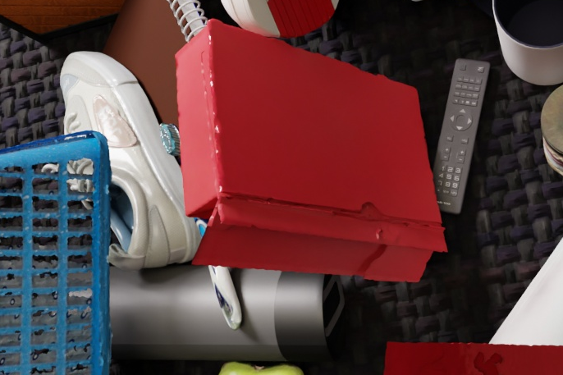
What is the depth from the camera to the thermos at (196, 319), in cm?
65.0
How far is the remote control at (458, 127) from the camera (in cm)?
65.1
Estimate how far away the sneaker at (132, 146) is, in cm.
66.1
